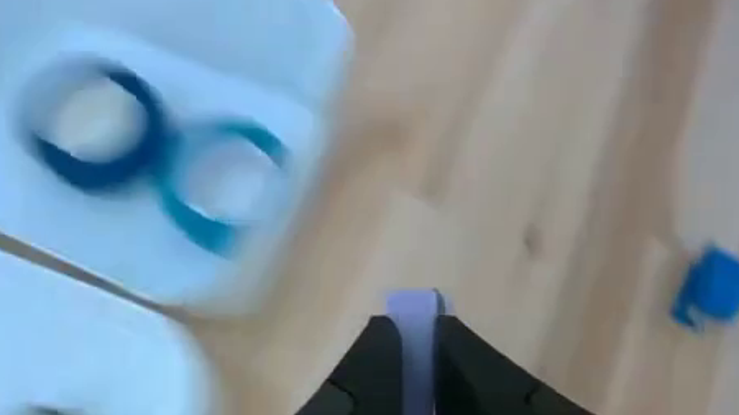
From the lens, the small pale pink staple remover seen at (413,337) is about 0.094 metres away.
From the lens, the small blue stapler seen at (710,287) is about 0.238 metres away.
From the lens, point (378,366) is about 0.079 metres away.
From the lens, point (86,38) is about 0.299 metres away.
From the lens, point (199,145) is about 0.249 metres away.
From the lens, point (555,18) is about 0.319 metres away.
